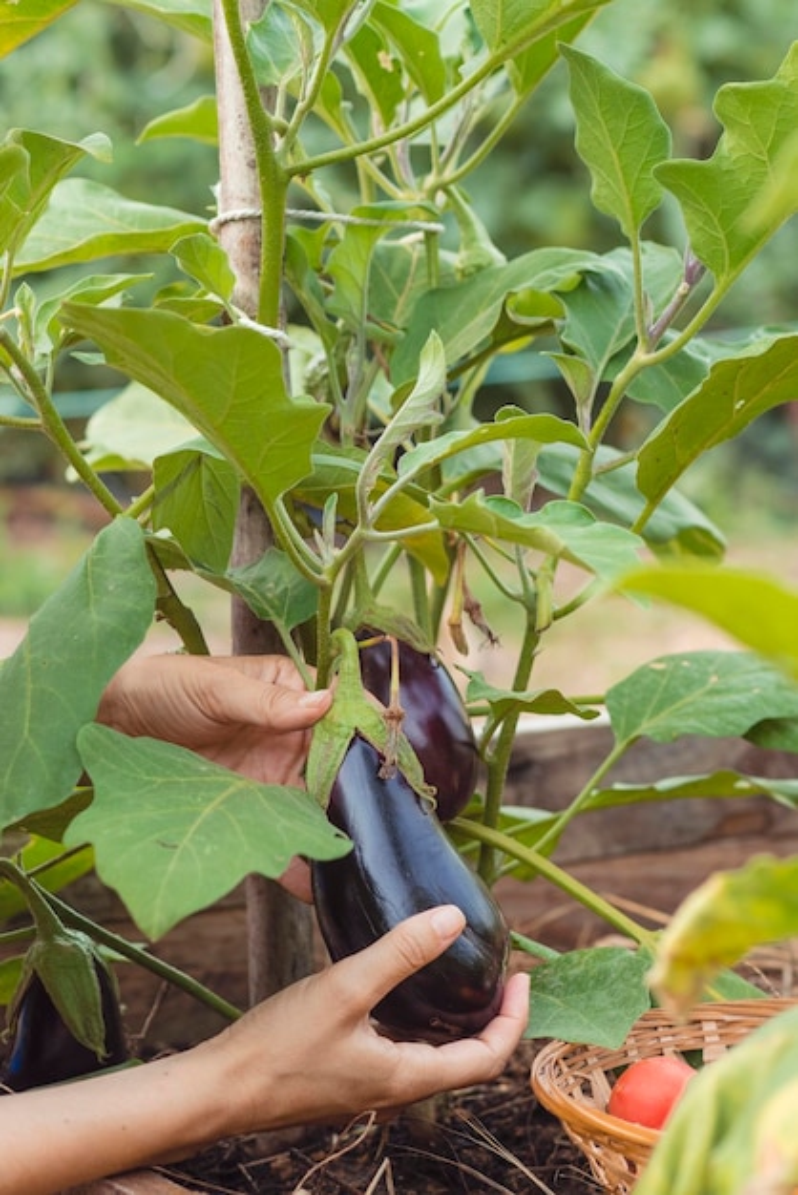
Width-wise, the eggplant at x=399, y=892 comes in at 0.09m.
Side to side, the width of the green leaf at x=188, y=827 is about 0.09m.
The red tomato sits 1.33m from the camera.
The camera is separated from the eggplant at x=399, y=892 by 1.30m.
The distance of the green leaf at x=188, y=827 from the eggplant at x=399, y=892 is about 0.17m.
